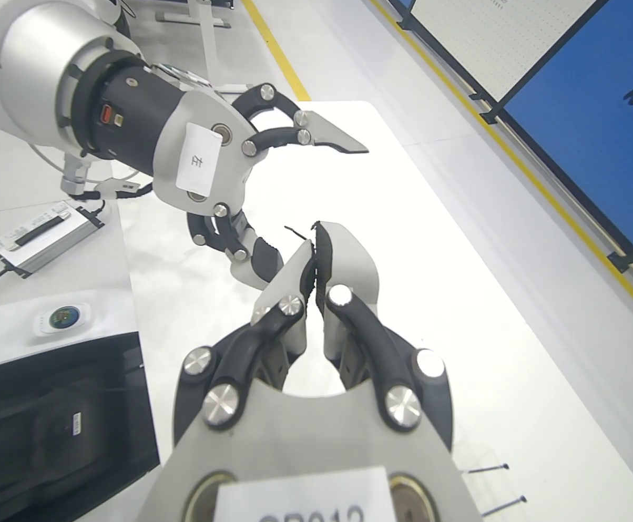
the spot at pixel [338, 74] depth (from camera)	162cm.
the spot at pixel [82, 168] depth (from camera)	14cm.
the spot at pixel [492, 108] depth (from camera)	185cm.
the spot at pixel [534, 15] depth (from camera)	143cm.
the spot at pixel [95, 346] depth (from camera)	56cm.
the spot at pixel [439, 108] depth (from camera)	174cm.
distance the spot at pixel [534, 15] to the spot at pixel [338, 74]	136cm.
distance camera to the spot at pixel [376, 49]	185cm.
